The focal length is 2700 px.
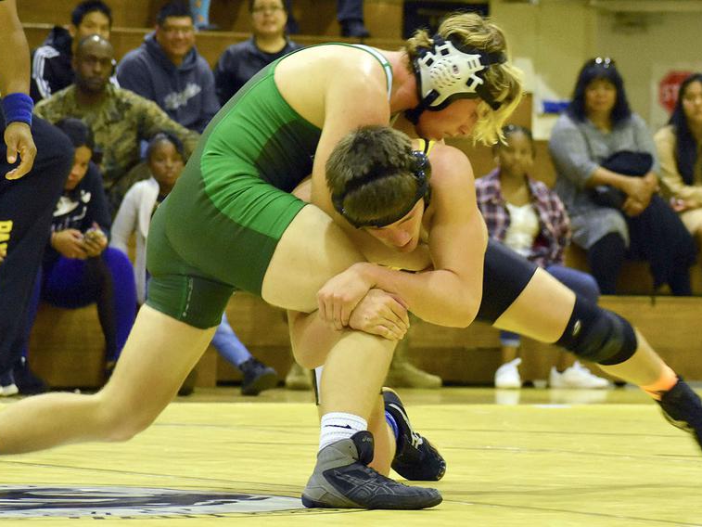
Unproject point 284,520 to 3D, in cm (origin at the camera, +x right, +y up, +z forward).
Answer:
(-10, -40, 423)

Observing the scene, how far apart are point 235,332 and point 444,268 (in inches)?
306

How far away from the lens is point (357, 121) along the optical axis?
4793 mm

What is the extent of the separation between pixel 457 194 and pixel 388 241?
6.0 inches

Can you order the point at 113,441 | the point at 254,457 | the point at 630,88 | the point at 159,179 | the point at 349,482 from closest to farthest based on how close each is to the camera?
the point at 349,482, the point at 113,441, the point at 254,457, the point at 159,179, the point at 630,88

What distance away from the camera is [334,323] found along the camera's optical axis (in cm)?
470

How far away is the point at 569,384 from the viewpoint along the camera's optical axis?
13018mm

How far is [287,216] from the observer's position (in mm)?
4823

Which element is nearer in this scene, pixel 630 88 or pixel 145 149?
pixel 145 149

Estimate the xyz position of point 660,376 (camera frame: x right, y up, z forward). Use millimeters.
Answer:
(709, -258, 6198)

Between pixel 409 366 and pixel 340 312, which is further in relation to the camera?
pixel 409 366

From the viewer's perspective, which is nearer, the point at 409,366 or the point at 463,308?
the point at 463,308

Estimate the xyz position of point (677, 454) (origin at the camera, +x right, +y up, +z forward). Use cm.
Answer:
(83, -49, 690)

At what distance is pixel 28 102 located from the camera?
6.29 m

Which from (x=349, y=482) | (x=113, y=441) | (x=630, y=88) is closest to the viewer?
(x=349, y=482)

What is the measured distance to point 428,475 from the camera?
5810mm

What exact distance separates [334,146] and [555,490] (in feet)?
3.33

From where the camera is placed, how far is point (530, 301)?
19.2 ft

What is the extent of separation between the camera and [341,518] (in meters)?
4.29

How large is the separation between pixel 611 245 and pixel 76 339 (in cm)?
325

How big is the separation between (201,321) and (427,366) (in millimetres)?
8110

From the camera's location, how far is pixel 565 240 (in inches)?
521

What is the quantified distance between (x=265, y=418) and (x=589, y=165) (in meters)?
5.19
